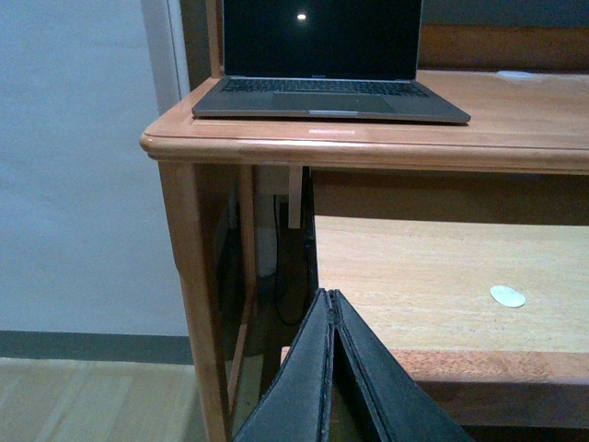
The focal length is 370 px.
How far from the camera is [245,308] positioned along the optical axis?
3.306 ft

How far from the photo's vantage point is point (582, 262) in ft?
1.07

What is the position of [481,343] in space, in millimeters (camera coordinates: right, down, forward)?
(124, 78, 241)

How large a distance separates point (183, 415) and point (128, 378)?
0.595 ft

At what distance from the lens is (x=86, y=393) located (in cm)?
87.1

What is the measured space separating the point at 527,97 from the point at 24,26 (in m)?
0.75

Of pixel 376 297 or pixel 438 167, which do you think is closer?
pixel 376 297

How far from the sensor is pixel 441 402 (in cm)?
20.6

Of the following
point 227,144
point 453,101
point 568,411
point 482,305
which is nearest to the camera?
point 568,411

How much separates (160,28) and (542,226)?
1.983 feet

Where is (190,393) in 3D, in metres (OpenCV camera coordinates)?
(-0.249, 0.404, 0.881)

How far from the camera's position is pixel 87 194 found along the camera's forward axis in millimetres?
691

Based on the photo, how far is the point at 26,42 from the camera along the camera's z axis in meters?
0.56

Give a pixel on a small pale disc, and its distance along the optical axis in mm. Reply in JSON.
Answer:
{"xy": [506, 295], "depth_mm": 284}

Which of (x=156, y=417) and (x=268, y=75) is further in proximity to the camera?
(x=156, y=417)

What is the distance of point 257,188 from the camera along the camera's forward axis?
2.987 ft

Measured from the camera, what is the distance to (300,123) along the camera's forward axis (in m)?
0.38

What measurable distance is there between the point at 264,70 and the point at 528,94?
0.40 m
